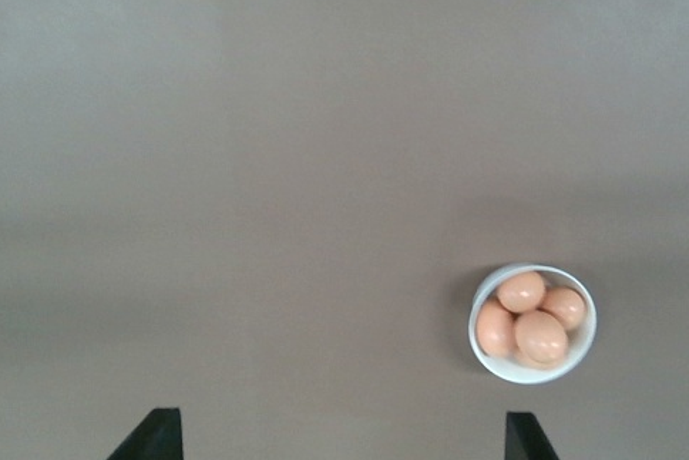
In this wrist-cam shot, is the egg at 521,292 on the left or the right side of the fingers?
Right
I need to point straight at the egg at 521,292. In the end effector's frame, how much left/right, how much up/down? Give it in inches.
Right by 5.5 inches; down by 1.8 inches
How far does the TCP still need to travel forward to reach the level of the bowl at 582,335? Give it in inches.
14.0 inches
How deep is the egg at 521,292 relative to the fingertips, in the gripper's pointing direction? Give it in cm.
34.1 centimetres
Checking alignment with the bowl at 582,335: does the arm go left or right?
Right
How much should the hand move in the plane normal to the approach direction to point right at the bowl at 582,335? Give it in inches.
Right by 8.1 inches; down by 3.6 inches
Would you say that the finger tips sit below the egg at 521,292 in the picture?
Yes
